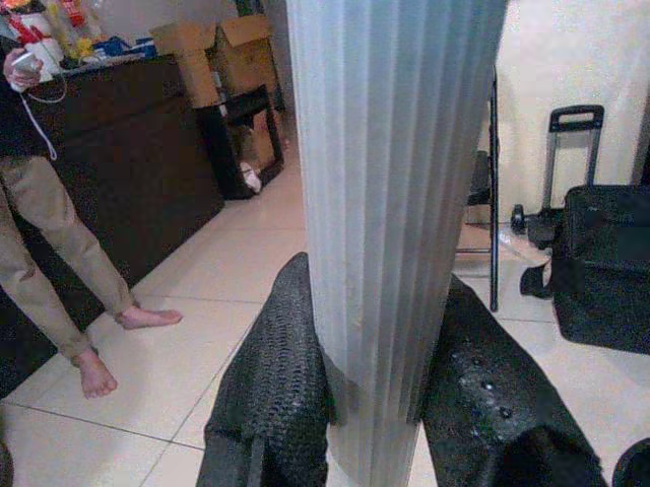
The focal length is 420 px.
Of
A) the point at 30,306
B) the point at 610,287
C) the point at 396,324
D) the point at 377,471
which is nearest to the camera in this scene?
the point at 396,324

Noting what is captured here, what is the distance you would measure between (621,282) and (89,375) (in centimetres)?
143.3

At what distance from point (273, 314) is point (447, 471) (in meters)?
0.039

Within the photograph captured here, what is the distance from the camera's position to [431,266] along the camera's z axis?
56 millimetres

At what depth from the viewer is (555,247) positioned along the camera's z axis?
1147mm

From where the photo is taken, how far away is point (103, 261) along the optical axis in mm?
1390

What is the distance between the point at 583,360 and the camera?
0.981 meters

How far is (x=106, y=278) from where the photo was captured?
1394 mm

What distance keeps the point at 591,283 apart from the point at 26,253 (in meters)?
1.509

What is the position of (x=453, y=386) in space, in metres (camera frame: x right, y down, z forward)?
(0.020, 0.022, 0.064)

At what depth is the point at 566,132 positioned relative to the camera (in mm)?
1291

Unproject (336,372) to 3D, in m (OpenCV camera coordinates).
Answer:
(0.002, 0.021, 0.065)

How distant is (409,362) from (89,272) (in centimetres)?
153.4

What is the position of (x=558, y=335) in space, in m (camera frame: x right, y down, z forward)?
(0.596, 0.239, 1.060)

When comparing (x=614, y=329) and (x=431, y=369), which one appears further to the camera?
(x=614, y=329)

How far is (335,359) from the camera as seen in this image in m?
0.064

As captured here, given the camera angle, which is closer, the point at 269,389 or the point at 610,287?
the point at 269,389

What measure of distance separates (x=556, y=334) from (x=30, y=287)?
1.455 meters

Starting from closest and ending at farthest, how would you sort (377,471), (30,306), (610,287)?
(377,471) → (610,287) → (30,306)

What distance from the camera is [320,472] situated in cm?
8.1

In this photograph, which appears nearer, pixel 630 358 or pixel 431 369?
pixel 431 369

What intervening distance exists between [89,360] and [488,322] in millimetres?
1452

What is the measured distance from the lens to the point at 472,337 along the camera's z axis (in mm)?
69
